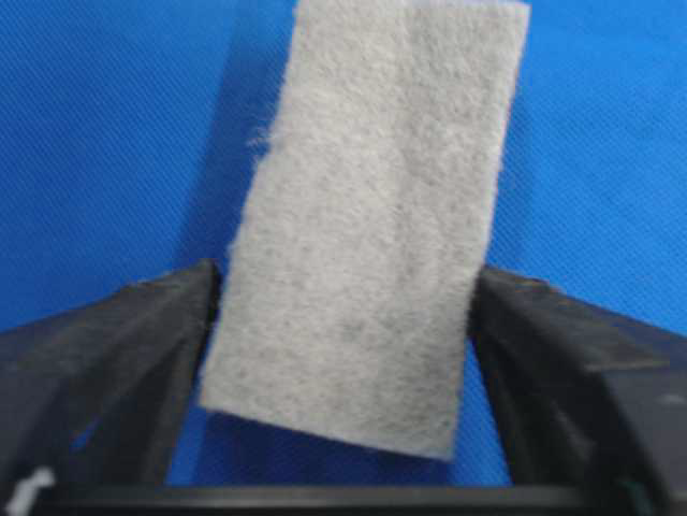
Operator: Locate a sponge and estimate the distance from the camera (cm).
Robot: (376, 215), 13.4 cm
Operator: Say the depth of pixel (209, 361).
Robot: The picture puts pixel (209, 361) at a depth of 13.6 cm.
